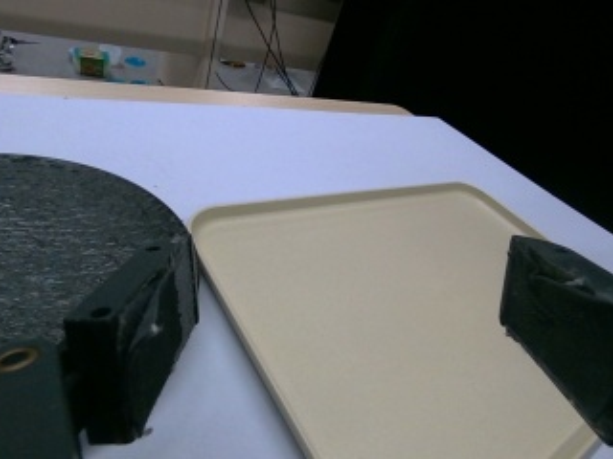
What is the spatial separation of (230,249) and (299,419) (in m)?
0.135

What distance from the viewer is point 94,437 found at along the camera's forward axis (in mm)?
69

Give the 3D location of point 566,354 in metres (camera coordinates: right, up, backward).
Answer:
(0.049, -0.024, -0.077)

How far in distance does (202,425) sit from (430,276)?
0.229m

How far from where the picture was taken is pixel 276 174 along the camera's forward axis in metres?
0.418

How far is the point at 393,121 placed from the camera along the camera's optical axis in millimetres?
664

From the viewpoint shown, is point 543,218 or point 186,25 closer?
point 543,218

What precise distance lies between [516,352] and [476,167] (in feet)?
1.212

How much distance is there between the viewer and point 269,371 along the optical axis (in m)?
0.226

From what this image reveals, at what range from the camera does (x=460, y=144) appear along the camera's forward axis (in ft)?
2.221

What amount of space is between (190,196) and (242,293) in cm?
11.4

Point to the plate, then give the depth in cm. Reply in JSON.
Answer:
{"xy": [8, 238], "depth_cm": 24.0}

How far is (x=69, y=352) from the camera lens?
65 millimetres

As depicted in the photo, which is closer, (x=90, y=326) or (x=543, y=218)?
(x=90, y=326)

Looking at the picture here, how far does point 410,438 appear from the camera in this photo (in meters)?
0.228

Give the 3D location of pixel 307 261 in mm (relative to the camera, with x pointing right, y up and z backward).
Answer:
(1, -24, -324)

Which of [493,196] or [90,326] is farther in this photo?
[493,196]

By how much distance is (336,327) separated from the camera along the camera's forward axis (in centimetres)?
27.7
